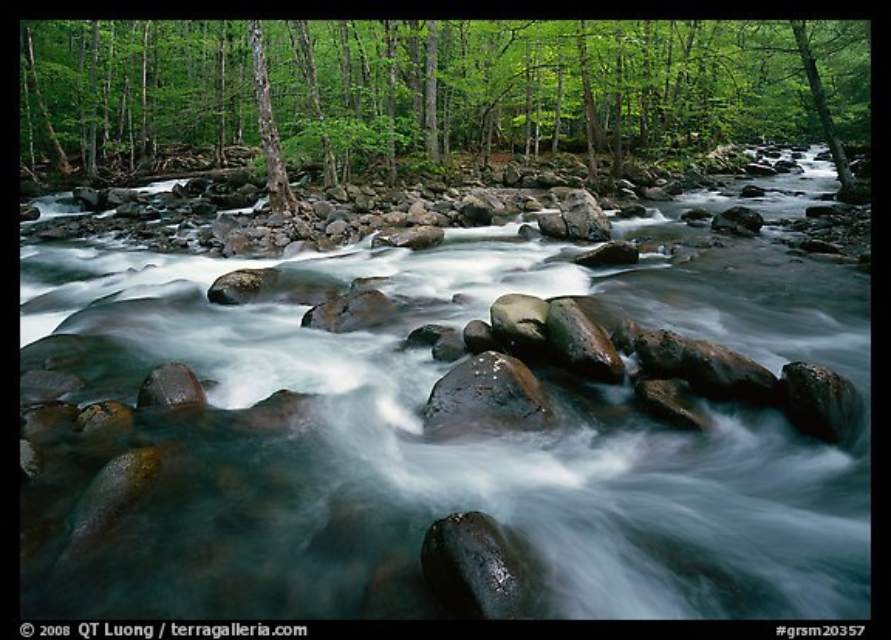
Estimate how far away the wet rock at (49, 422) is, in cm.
345.1
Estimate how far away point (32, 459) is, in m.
3.021
